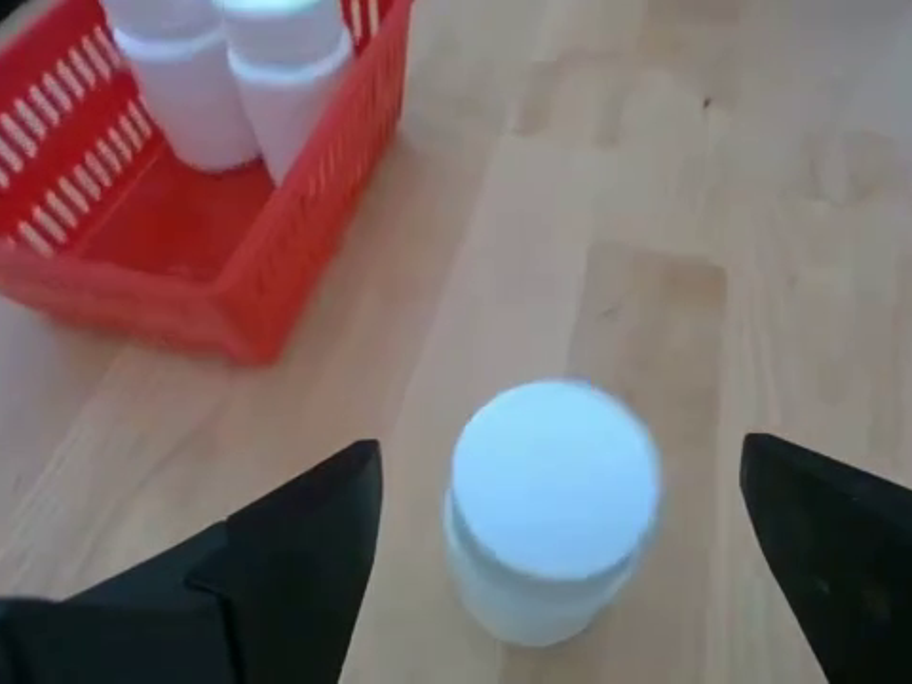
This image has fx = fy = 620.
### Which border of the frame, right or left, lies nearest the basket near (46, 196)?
Left

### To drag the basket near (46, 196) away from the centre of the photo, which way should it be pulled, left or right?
Left

